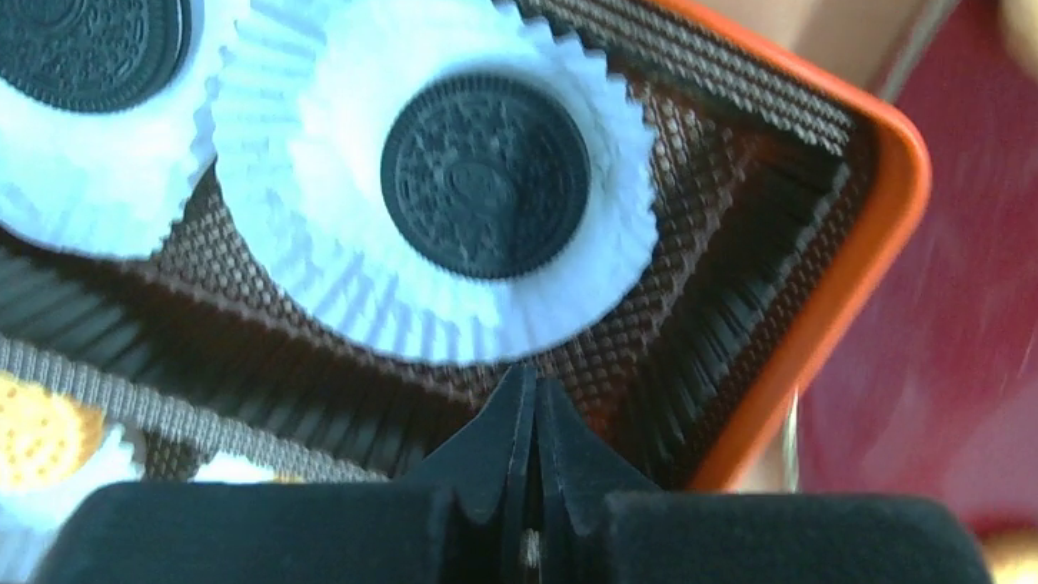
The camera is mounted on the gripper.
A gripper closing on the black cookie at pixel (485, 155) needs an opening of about 0.048 metres.
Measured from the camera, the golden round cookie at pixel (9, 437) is 0.170 metres away.
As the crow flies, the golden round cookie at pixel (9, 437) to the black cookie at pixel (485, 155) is 0.155 metres.
